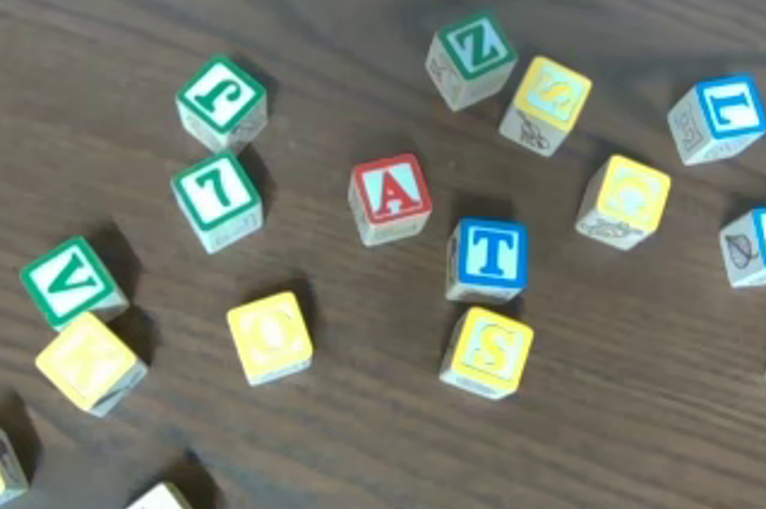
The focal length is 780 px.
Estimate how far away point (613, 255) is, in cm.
38.0
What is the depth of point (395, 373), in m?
0.36
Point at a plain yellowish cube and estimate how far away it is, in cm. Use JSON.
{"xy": [85, 361], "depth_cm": 31.7}
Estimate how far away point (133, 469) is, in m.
0.34
